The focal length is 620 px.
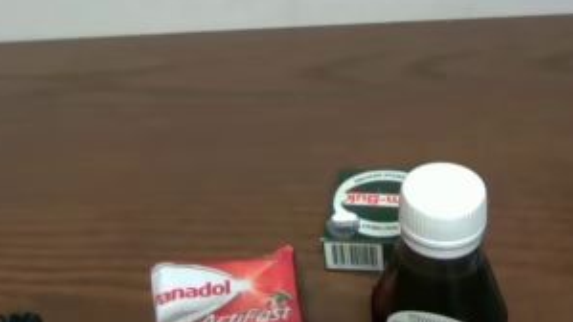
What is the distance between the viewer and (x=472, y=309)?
0.22 m

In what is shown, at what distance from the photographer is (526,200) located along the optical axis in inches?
14.53

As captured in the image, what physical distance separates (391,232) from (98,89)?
32.6 cm

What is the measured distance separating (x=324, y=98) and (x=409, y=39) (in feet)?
0.42

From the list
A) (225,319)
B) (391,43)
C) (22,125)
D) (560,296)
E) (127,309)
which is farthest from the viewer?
(391,43)

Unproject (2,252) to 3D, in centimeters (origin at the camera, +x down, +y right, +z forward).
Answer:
(5.3, -16.6, 38.1)

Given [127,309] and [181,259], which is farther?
[181,259]

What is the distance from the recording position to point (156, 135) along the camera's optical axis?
473mm

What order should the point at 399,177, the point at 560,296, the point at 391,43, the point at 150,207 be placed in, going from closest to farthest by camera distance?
the point at 560,296 → the point at 399,177 → the point at 150,207 → the point at 391,43

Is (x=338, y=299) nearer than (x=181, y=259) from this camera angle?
Yes

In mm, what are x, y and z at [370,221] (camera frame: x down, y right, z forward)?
(31, 45, 329)

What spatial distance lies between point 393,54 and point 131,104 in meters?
0.23

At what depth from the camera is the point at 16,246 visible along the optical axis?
1.263ft

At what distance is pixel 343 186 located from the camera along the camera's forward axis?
355 millimetres

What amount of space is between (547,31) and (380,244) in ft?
1.12

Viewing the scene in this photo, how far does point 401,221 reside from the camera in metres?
0.22

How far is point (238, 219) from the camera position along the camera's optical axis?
1.262 feet

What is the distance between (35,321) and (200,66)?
0.48 m

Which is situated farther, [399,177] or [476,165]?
[476,165]

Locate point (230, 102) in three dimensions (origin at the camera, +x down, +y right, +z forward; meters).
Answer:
(-0.047, -0.044, 0.504)

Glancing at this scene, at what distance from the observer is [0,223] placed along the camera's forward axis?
404 millimetres

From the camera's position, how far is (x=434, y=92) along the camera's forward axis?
1.586 feet

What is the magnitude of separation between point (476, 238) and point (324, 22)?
43.2cm
